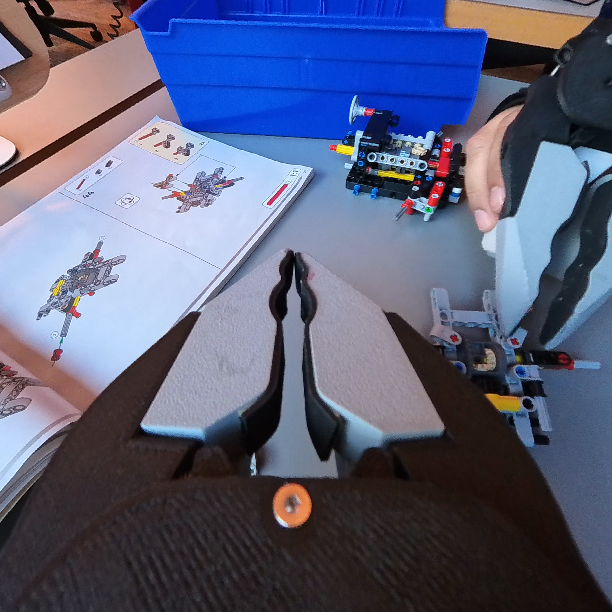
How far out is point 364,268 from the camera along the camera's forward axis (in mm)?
240

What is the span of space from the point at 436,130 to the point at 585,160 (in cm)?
16.1

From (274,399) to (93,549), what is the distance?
3.9 cm

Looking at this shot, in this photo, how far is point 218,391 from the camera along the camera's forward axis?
0.07 meters

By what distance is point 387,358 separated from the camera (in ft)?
0.27

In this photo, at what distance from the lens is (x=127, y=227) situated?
25.0cm

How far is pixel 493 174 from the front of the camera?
19.2 centimetres

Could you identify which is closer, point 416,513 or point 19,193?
point 416,513

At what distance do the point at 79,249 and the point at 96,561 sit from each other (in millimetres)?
254

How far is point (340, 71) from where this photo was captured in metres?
0.26

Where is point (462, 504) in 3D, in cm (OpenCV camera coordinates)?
(2.5, 3.1, 5.5)

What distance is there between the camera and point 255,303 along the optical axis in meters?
0.10

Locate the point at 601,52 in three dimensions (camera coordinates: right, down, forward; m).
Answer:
(0.142, -0.123, 0.150)

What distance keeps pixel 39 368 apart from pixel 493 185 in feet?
0.97

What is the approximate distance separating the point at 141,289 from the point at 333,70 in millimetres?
240

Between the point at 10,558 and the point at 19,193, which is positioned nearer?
the point at 10,558

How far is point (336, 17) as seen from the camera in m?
0.37

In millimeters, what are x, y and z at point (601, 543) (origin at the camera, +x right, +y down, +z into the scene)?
(136, 109, 162)

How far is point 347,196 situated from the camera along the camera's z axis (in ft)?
0.92

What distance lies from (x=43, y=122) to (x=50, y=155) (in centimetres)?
7.3
